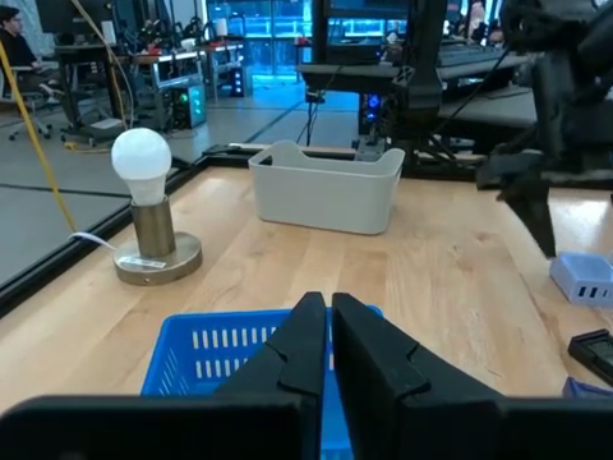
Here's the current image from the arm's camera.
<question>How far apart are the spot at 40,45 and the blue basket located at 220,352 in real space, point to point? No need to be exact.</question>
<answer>475 centimeters</answer>
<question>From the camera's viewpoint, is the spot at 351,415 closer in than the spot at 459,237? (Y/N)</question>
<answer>Y</answer>
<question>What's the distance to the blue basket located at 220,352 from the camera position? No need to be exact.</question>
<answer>30 centimeters</answer>
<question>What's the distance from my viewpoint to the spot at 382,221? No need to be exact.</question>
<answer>53 centimeters</answer>
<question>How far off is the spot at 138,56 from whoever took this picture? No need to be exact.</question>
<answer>420 centimeters</answer>
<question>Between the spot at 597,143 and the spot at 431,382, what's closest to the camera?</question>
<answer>The spot at 431,382</answer>
